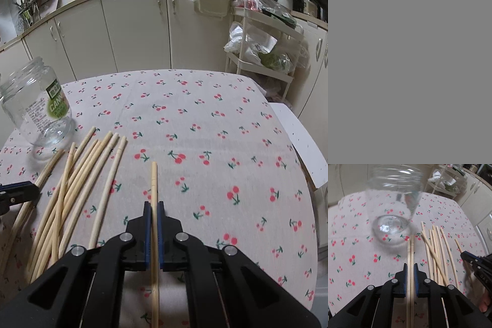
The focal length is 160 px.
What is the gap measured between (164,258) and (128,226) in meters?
0.033

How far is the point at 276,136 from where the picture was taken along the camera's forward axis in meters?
0.164

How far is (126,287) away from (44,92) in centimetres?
21.3

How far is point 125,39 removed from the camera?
0.707 metres

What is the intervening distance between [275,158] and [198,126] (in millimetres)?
101

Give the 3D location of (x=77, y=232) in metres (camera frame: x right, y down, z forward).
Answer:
(-0.079, 0.063, 0.116)

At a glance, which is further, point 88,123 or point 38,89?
point 88,123

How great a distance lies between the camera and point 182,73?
25.2cm

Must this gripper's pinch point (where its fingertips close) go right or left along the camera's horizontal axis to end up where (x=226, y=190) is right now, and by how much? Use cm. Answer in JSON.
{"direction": "right", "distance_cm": 6.5}

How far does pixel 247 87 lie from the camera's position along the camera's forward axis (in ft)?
0.737

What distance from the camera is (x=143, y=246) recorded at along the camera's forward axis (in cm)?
7.3

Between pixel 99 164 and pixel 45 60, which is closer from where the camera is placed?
pixel 99 164

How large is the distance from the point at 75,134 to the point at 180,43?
0.886 meters

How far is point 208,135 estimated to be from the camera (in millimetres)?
171

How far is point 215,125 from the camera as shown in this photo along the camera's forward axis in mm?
180

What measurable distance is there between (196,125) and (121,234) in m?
0.147

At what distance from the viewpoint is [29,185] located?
4.78 inches

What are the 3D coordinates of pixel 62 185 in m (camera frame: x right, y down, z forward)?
(-0.107, 0.022, 0.138)

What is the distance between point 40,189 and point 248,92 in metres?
0.341

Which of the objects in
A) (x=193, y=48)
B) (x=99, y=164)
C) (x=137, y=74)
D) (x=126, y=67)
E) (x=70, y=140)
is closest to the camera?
(x=99, y=164)

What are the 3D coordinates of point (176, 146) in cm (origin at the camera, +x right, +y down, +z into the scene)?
(1.4, -1.9, 16.5)

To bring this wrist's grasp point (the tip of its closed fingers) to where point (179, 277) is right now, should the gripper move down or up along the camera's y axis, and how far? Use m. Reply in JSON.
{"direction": "down", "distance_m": 0.046}

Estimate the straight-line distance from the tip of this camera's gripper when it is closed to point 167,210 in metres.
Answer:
0.010

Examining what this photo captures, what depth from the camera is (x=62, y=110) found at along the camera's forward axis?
0.160 metres

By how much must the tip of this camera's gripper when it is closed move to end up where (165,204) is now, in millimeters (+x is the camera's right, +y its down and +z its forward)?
(9, -6, 4)

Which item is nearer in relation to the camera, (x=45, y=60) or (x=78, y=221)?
(x=78, y=221)

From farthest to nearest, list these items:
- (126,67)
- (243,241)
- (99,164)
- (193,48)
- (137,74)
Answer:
(126,67) → (193,48) → (137,74) → (99,164) → (243,241)
